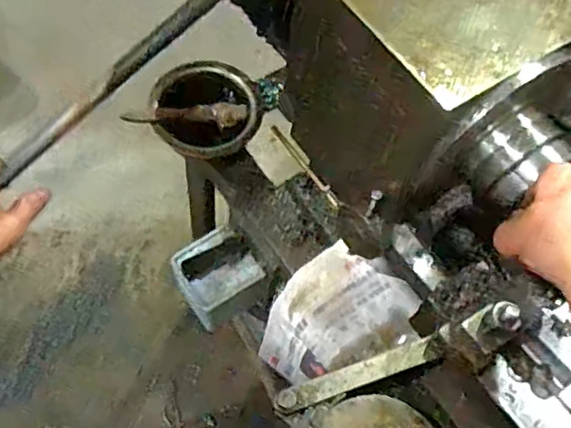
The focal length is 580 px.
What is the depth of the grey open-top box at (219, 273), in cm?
72.6
